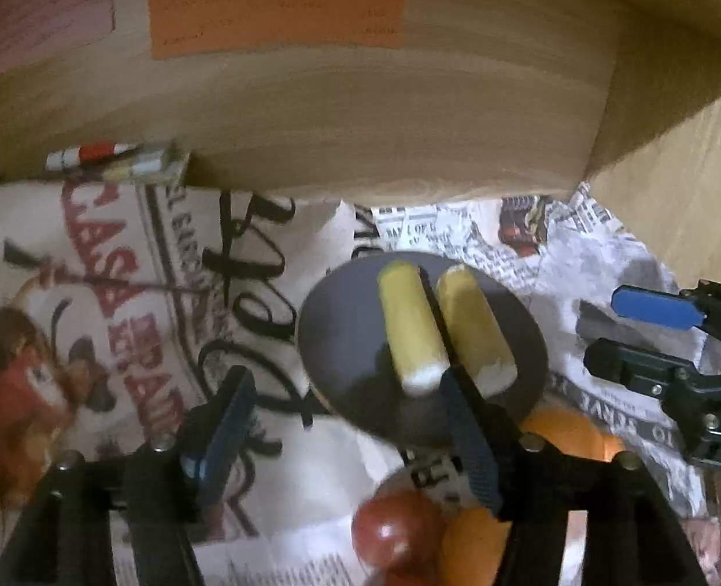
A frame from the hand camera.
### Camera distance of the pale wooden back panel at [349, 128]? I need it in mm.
297mm

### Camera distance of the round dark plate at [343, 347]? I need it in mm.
259mm

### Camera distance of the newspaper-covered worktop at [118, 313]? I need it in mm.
195mm

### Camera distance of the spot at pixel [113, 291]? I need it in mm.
187mm

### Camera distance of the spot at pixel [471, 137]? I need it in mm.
340mm

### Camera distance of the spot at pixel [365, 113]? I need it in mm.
291mm

